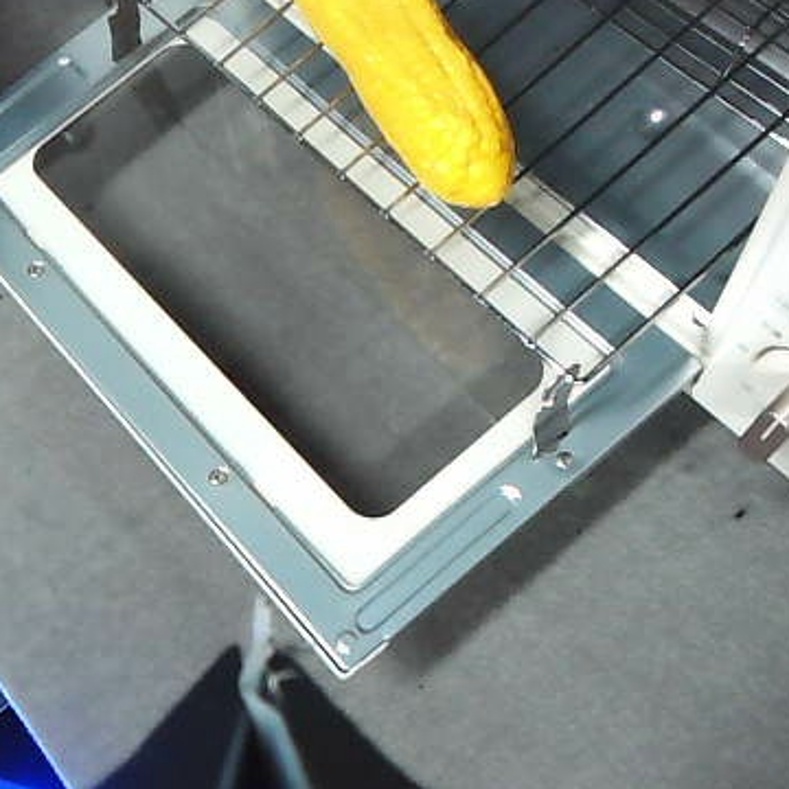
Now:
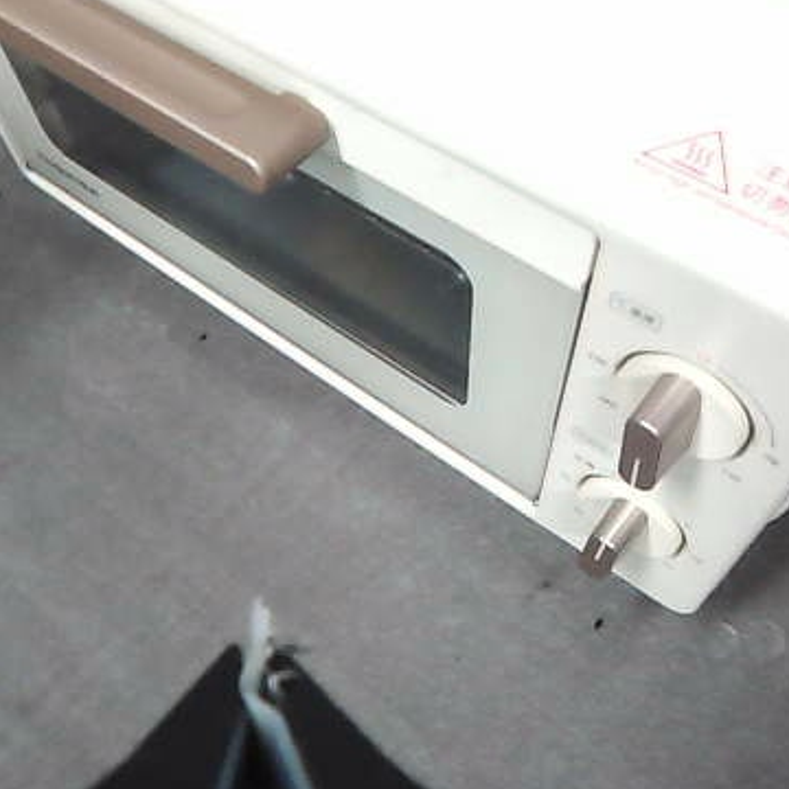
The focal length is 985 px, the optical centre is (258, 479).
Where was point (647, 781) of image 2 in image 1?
[765, 680]
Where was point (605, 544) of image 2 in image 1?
[779, 422]
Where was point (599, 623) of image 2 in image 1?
[740, 513]
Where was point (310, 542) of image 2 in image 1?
[439, 392]
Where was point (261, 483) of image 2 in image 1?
[396, 325]
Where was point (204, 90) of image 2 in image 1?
out of view
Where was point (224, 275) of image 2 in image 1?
hidden
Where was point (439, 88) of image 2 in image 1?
out of view
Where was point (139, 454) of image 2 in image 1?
[271, 280]
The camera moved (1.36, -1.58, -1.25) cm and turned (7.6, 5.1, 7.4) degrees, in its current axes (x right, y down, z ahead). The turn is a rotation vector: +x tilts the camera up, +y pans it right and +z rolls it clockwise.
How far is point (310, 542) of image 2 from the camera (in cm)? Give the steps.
Match in image 1: (439, 392)
Lens distortion: small
Corrected for the turn = (439, 392) rotated by (-7.6, -5.1, -7.4) degrees = (345, 506)
Parallax in y = 506 - 542 = -36 px
Pixels from centre = 506 - 479 = 27 px
Depth = (focal length · move down - pixels from centre · move ahead) / parallax = (985 · (-1.58) - 27 · (-1.25)) / (-36) = (-1556.3 - (-33.75)) / (-36) = -1522.55 / (-36) = 42.3 cm
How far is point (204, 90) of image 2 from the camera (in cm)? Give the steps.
Match in image 1: out of view, so can't triangulate
Estimated depth ≈ 26.7 cm
